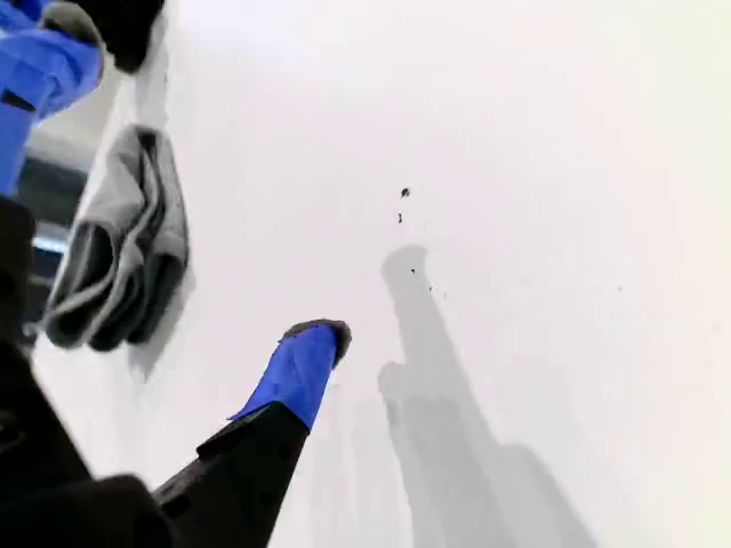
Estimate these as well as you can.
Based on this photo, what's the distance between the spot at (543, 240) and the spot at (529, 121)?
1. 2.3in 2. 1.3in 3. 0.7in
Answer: 2
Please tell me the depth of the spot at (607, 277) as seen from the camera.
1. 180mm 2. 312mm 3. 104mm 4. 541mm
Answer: 3
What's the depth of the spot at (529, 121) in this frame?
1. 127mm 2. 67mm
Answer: 1
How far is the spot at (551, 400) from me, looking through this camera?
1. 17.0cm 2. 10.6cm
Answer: 2
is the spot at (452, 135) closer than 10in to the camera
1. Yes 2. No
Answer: 1
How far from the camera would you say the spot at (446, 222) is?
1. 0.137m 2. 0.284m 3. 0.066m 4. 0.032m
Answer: 1
